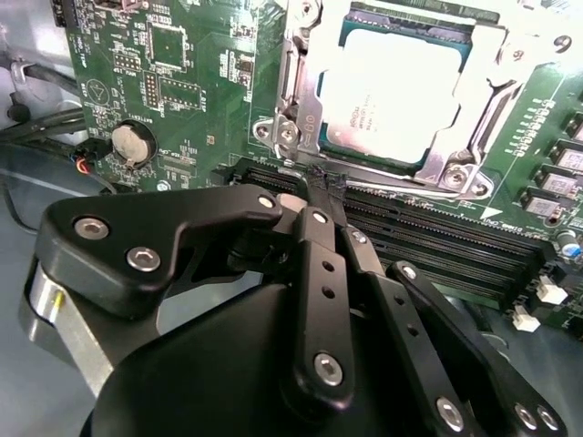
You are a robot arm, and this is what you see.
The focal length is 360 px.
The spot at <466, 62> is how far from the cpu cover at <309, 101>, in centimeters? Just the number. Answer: 5.5
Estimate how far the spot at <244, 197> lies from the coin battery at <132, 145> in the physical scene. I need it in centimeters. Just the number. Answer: 9.8
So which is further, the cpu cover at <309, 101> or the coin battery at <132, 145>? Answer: coin battery
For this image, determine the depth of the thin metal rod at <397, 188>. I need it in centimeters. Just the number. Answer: 15.5
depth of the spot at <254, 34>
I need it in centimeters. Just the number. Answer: 13.7
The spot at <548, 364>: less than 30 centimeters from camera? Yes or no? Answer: yes
